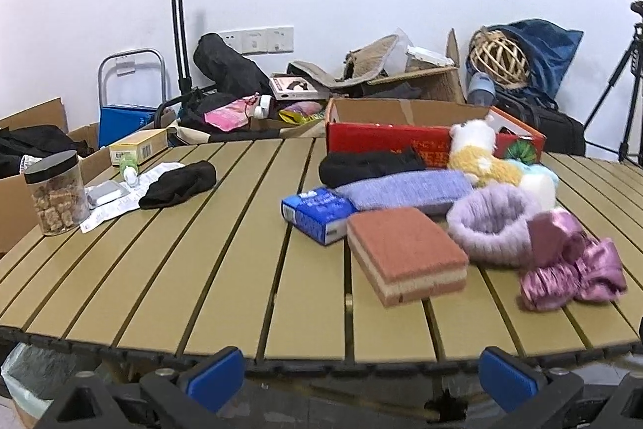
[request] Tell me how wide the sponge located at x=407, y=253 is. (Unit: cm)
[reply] 8 cm.
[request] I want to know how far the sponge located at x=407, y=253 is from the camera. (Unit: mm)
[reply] 282 mm.
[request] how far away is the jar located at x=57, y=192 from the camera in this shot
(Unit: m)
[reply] 0.35 m.
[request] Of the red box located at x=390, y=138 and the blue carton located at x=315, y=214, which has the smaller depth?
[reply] The blue carton.
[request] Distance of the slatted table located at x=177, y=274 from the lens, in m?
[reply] 0.31 m.
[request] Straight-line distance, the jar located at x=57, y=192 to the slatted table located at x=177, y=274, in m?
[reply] 0.25 m.
